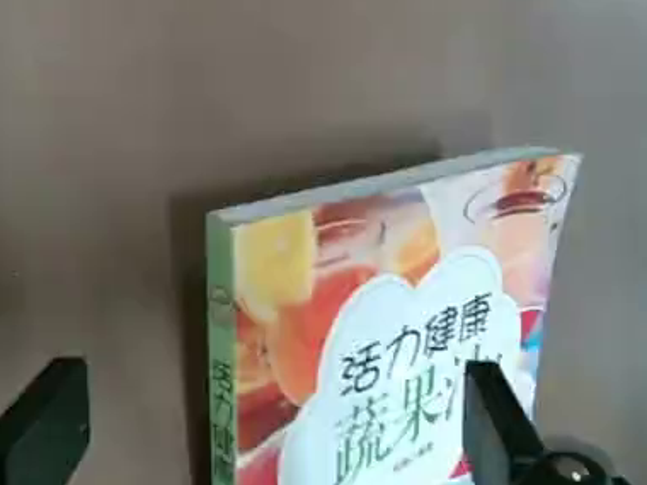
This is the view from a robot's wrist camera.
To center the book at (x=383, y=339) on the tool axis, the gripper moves 3 cm to the right and 2 cm down.
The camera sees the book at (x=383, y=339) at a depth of 23 cm.
